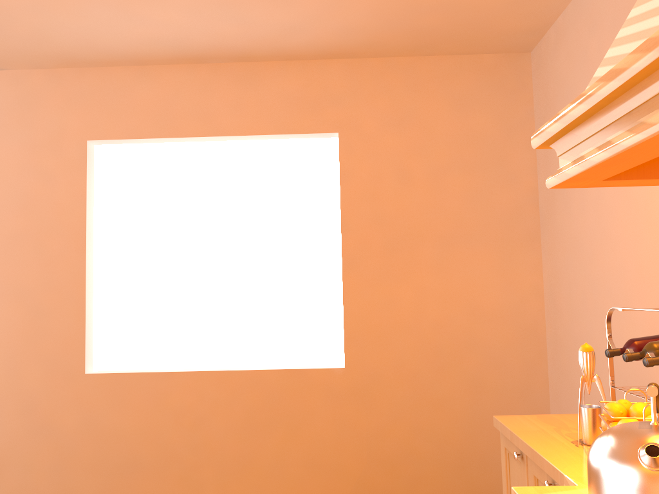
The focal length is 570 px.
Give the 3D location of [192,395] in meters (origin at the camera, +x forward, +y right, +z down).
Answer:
(3.24, -0.78, 0.85)

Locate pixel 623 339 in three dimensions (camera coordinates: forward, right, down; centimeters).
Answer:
(233, 120, 38)

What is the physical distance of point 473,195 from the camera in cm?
329

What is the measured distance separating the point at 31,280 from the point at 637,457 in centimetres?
324

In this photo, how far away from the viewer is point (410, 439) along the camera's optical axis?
3.19 m

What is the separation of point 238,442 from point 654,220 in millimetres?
2365

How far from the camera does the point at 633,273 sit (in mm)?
2237

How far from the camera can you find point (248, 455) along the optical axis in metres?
3.21

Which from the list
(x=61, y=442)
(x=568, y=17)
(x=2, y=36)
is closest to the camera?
(x=568, y=17)

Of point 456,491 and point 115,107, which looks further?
point 115,107

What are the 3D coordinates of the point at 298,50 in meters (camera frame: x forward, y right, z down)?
(3.24, -0.18, -1.12)

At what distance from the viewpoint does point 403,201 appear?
3298 millimetres

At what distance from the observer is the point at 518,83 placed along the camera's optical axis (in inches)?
131

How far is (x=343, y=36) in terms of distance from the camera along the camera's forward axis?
307 centimetres

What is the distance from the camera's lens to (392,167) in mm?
3313

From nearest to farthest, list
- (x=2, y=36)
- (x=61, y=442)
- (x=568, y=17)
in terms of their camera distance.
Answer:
(x=568, y=17) < (x=2, y=36) < (x=61, y=442)

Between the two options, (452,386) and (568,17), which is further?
(452,386)

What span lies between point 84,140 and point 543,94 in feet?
8.69

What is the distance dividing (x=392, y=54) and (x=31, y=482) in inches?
126

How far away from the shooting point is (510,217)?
10.7ft

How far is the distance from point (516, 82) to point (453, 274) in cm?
119

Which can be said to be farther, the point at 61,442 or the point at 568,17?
the point at 61,442

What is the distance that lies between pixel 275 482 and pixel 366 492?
0.51 m
